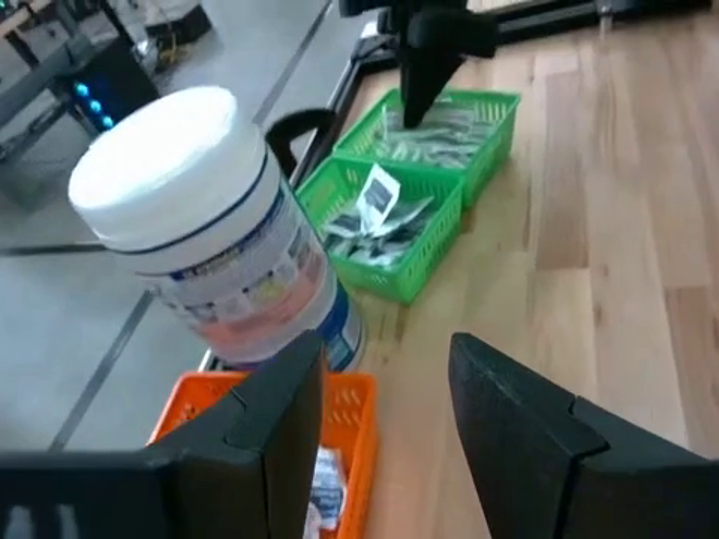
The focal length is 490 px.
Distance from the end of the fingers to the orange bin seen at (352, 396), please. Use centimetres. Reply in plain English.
About 21.0cm.

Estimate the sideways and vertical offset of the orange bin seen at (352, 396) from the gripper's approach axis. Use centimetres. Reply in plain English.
It's 1.1cm to the left and 12.4cm down in the gripper's frame.

